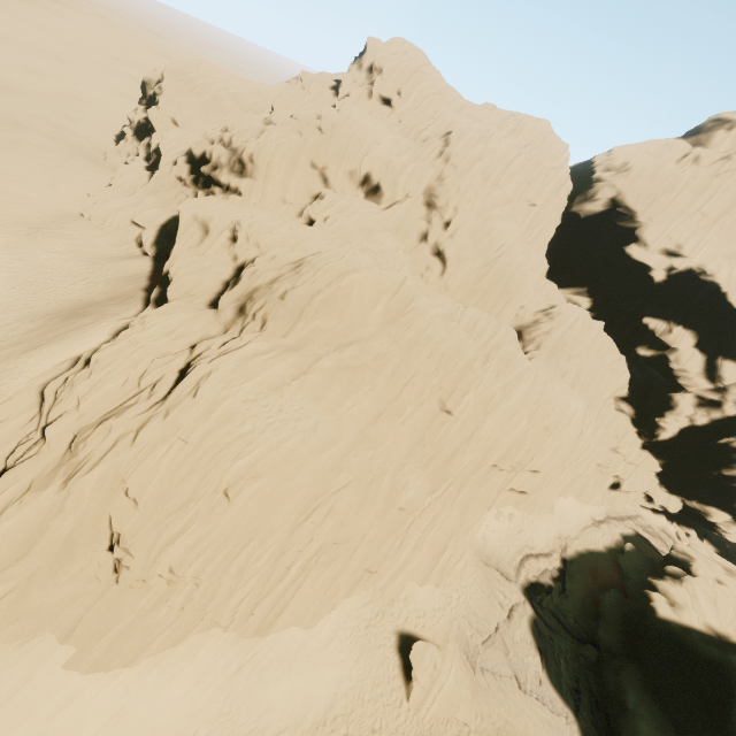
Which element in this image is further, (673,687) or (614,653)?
(614,653)

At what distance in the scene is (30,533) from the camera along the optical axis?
15.0m

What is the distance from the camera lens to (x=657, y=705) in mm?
23594

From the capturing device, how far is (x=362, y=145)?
32875 millimetres

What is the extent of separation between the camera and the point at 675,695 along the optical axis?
23.6m

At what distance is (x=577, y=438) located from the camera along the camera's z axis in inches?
1247

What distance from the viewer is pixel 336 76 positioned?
5434 cm

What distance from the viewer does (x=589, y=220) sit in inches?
1746

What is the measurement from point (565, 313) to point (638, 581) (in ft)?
82.1

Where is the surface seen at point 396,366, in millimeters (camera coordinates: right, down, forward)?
(1860, -114, 24297)

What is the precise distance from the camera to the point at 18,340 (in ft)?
78.7

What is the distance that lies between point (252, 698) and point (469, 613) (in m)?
14.9

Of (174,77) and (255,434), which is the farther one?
(174,77)

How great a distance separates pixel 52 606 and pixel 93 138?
70.0m

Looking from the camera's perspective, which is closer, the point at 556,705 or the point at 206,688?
the point at 206,688

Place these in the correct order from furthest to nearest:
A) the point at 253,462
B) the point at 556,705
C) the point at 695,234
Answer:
the point at 695,234 > the point at 556,705 > the point at 253,462

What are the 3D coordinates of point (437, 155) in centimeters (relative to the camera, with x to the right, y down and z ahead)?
(672, -2050, 3556)

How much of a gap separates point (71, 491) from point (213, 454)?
571 centimetres

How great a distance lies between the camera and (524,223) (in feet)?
143

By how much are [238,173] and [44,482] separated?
30.3 m

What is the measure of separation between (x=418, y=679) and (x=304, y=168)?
1550 inches

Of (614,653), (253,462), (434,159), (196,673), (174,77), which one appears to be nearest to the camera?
(253,462)

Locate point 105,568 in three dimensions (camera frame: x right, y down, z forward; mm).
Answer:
(-11419, 8721, 15992)
